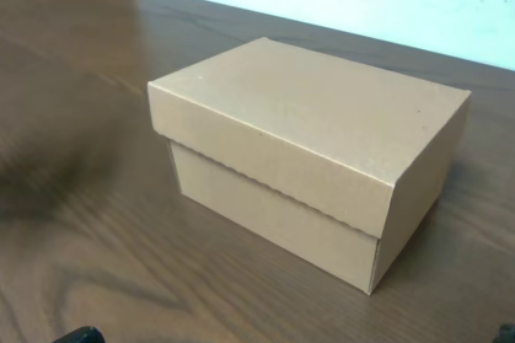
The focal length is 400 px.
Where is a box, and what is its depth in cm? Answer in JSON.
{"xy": [314, 135], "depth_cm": 23.9}
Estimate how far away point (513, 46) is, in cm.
53.6
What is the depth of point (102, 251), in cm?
31.3
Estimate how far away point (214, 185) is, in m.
0.319
